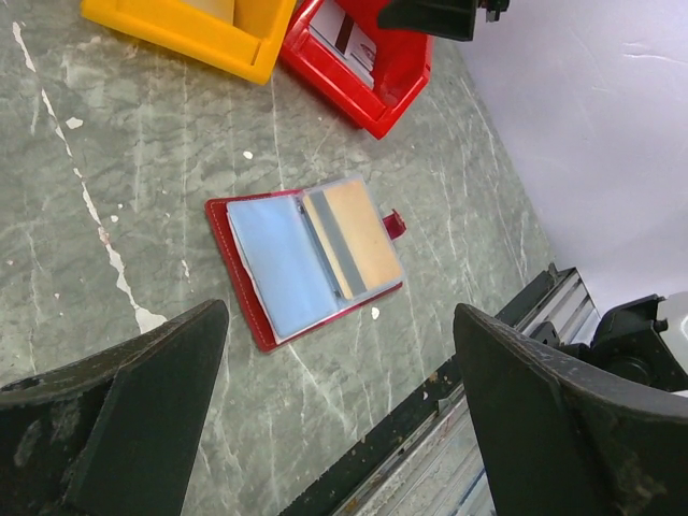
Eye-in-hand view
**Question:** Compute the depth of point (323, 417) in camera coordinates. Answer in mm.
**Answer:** About 284 millimeters.

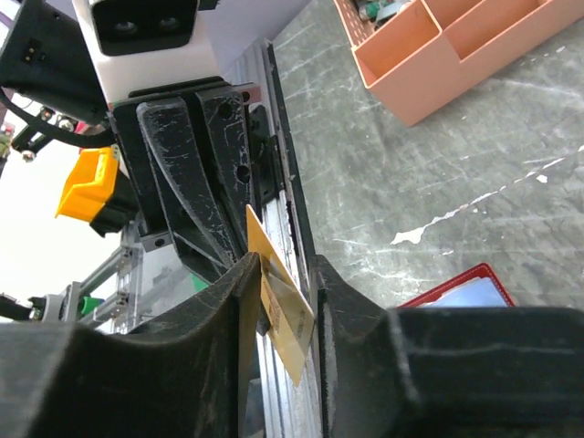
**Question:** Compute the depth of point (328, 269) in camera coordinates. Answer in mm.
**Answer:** About 122 millimeters.

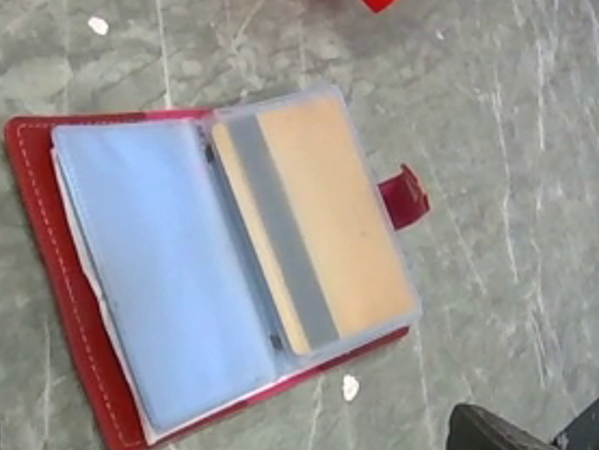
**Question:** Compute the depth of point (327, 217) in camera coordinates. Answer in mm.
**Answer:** About 309 millimeters.

